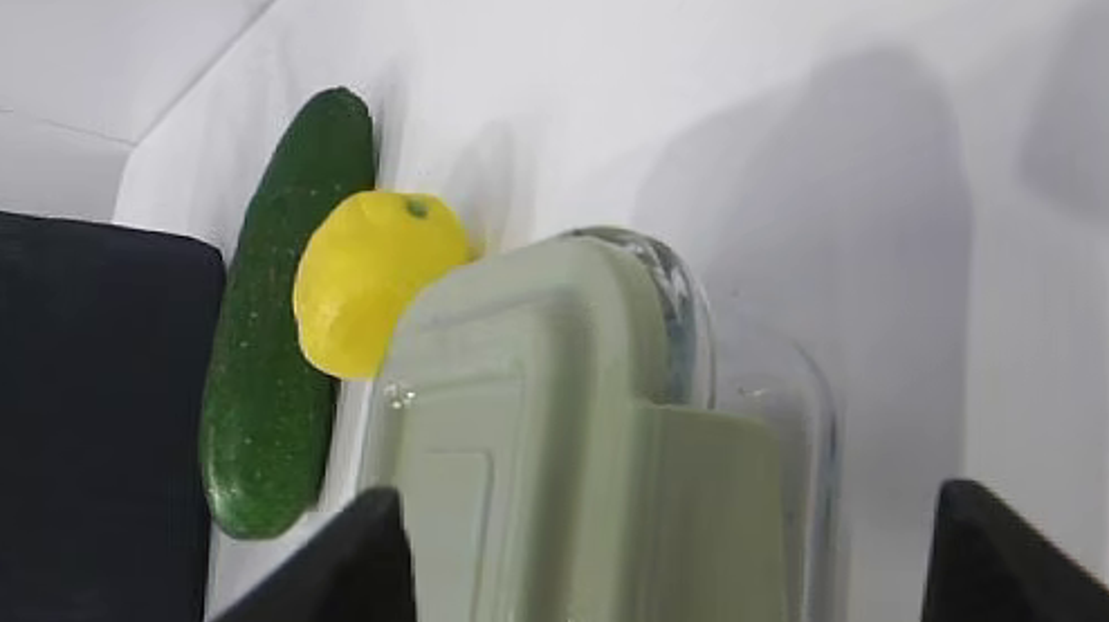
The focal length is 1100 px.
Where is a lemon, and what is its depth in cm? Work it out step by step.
Location: (385, 243)
Edge pixels: (304, 351), (432, 198)
Apparent size = √((432 − 304)² + (351 − 198)²) = 199 px
Actual size ≈ 5.9 cm
Distance = focal length × actual size ÷ apparent size = 1100 × 5.9 ÷ 199 = 32.6 cm
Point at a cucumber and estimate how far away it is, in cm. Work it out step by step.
Location: (270, 403)
Edge pixels: (246, 537), (322, 92)
Apparent size = √((322 − 246)² + (537 − 92)²) = 451 px
Actual size ≈ 16.7 cm
Distance = focal length × actual size ÷ apparent size = 1100 × 16.7 ÷ 451 = 40.7 cm
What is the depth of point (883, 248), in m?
0.199
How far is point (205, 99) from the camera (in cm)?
73.2
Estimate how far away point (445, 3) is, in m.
0.401
